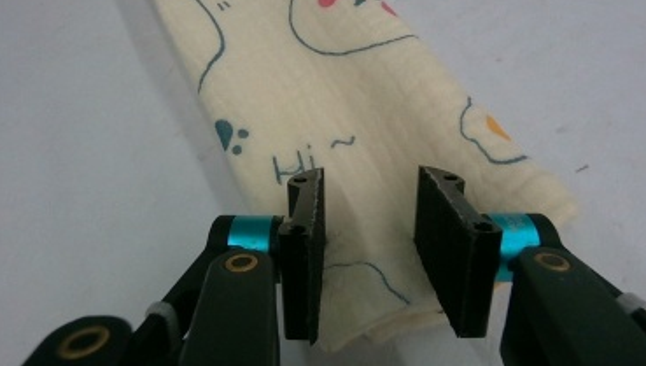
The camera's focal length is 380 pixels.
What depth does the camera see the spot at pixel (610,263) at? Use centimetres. Approximately 10.2 centimetres.
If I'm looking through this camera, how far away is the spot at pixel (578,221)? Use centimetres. Its depth is about 10.7 centimetres.
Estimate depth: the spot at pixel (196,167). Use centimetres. It's 12.9 centimetres away.
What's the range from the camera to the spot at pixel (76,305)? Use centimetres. Looks like 11.2 centimetres.
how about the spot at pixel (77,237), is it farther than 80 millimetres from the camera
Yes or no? yes
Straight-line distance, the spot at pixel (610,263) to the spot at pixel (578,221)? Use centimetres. About 1.3 centimetres, straight-line.
